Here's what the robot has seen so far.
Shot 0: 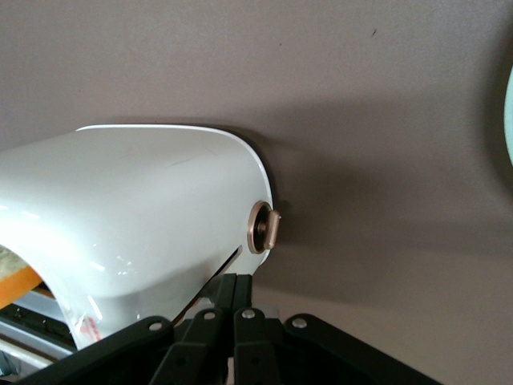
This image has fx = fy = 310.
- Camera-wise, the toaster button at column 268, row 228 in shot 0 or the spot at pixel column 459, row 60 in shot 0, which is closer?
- The spot at pixel column 459, row 60 in shot 0.
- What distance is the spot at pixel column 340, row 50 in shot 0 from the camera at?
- ~0.200 m.
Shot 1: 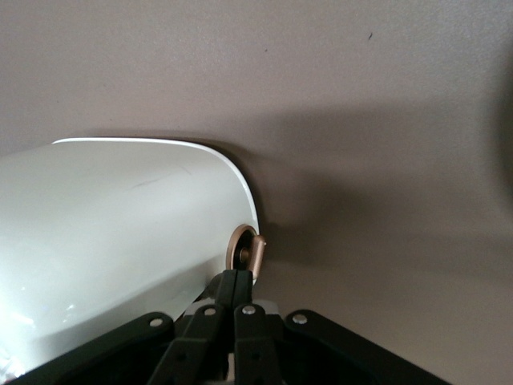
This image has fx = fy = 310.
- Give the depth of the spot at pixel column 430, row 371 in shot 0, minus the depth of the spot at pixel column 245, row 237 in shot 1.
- 0.060 m.
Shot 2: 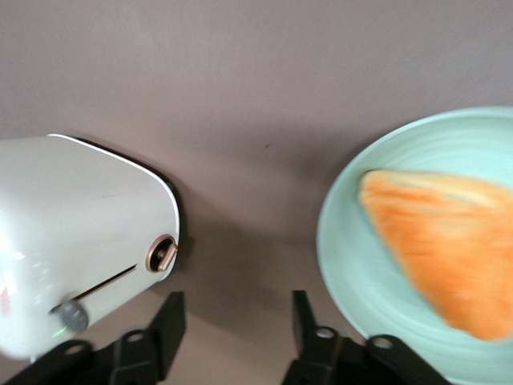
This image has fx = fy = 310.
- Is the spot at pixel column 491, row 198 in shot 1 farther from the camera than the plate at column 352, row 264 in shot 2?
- Nope.
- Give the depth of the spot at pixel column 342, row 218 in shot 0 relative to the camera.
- ~0.243 m.
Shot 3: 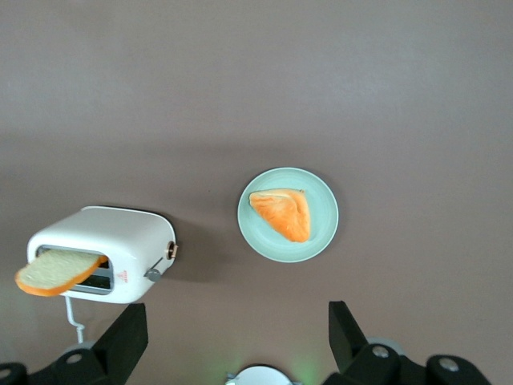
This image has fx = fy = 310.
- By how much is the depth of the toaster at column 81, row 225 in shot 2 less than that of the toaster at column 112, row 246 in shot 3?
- 0.300 m.
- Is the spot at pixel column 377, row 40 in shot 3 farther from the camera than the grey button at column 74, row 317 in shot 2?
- Yep.
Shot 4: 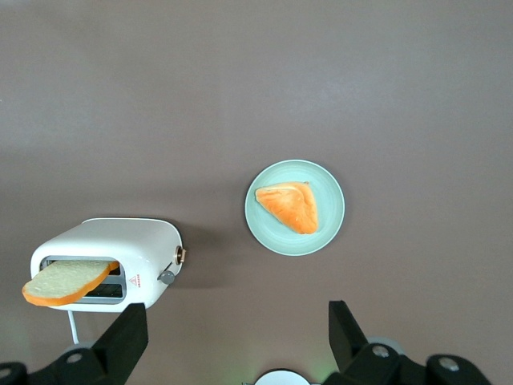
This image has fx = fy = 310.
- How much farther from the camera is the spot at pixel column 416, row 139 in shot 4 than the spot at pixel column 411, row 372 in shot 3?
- 0.515 m.
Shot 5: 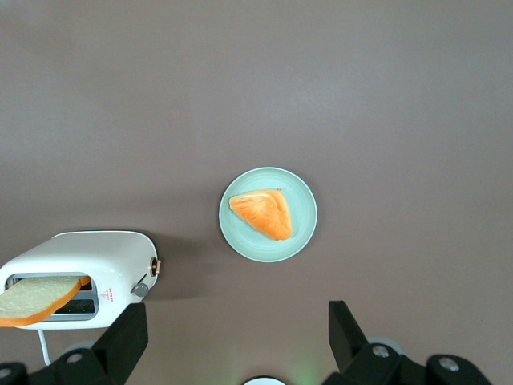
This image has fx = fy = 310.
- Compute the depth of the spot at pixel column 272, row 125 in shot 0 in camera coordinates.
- ~0.237 m.
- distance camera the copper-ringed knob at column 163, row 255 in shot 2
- ~0.311 m.
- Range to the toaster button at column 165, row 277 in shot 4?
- ~0.533 m.
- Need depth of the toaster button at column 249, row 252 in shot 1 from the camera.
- ~0.202 m.
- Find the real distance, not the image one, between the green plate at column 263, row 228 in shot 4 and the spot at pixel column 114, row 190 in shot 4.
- ~0.329 m.
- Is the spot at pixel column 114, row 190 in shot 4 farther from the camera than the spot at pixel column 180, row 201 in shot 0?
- Yep.
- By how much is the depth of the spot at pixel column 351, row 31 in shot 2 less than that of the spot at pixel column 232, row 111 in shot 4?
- 0.384 m.
